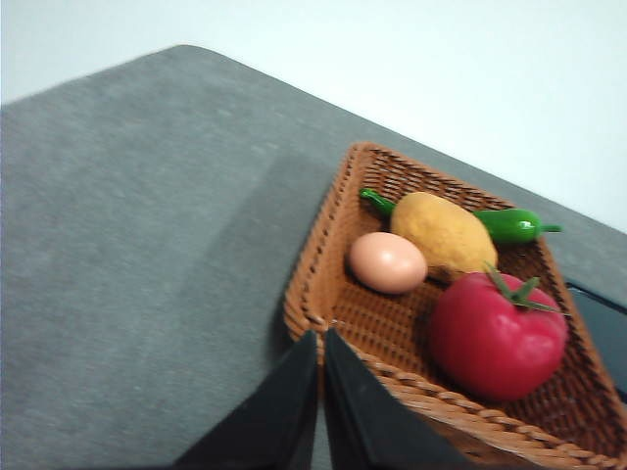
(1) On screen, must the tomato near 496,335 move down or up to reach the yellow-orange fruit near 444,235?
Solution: up
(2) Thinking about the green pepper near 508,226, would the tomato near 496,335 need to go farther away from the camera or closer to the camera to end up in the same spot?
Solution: farther
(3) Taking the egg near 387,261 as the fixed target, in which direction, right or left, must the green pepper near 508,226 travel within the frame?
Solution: left
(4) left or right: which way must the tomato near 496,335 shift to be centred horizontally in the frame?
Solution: left
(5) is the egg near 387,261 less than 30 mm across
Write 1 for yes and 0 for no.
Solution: 0
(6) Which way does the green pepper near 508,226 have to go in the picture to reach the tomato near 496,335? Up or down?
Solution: down
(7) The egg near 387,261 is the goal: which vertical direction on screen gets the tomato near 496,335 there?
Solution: up
